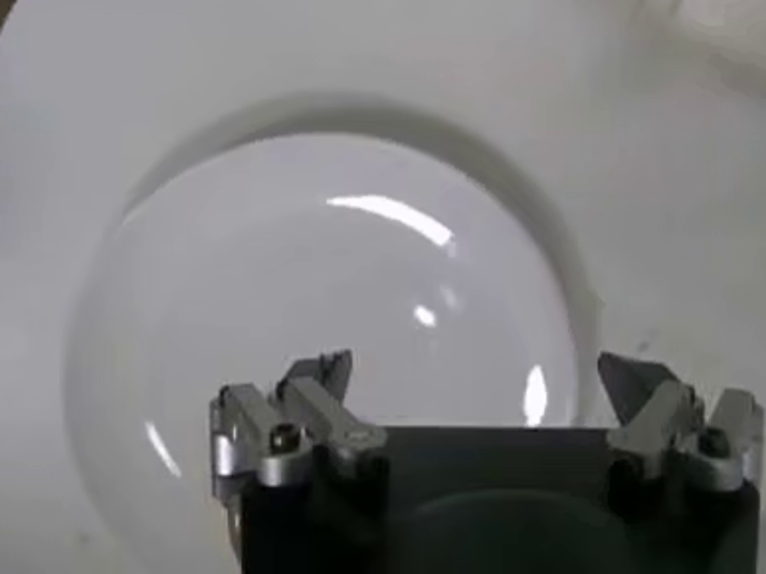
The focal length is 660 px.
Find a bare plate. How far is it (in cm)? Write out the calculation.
Location: (321, 282)
Edges: (67, 374), (538, 249)
Size in the image = √((538 − 67)² + (374 − 249)²) = 487 px
Physical size ≈ 30.7 cm
Distance = focal length × physical size ÷ size in the image = 660 × 30.7 ÷ 487 = 41.6 cm
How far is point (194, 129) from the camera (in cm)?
40.3
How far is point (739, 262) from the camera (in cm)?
46.3
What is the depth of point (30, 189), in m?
0.394
